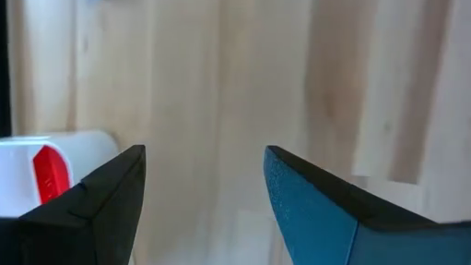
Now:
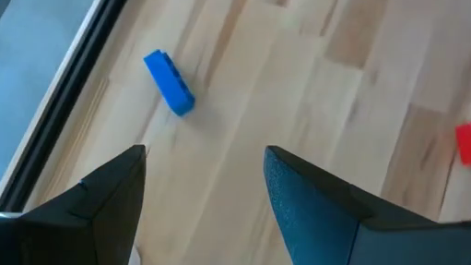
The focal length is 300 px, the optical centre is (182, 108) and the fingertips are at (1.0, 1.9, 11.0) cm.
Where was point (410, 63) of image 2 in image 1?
out of view
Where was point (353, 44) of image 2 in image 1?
out of view
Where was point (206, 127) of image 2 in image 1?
out of view
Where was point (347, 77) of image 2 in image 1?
out of view
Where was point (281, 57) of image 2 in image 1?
out of view
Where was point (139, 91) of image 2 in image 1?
out of view
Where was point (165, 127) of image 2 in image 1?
[90, 11]
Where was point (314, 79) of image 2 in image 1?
out of view
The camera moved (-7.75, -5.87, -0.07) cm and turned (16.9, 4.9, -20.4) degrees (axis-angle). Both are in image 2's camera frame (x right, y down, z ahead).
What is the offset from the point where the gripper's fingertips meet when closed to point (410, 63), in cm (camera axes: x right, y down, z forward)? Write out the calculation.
Match in image 1: out of view, so can't triangulate
Depth ≈ 27.5 cm
Right of the camera ≈ 21.2 cm
Down from the camera ≈ -4.2 cm
Offset = (right, down, depth) - fingertips = (21.2, -4.2, 27.5) - (1.0, 1.9, 11.0) = (20.2, -6.1, 16.5) cm
Between the fingers? no
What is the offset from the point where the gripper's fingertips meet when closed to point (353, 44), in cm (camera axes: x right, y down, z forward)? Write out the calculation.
Match in image 1: out of view, so can't triangulate
Depth ≈ 29.2 cm
Right of the camera ≈ 16.8 cm
Down from the camera ≈ -6.3 cm
Offset = (right, down, depth) - fingertips = (16.8, -6.3, 29.2) - (1.0, 1.9, 11.0) = (15.8, -8.2, 18.2) cm
Between the fingers? no
